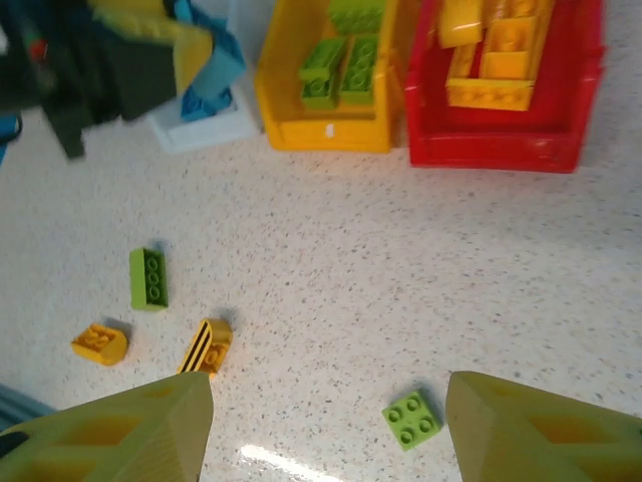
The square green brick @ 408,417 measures 31 mm across.
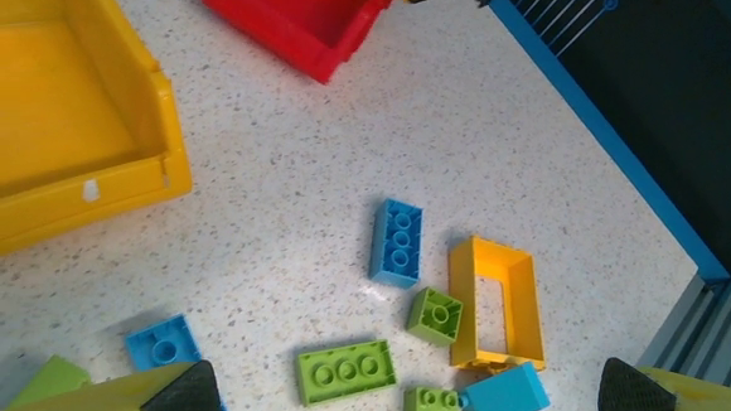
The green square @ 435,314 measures 37 mm across.
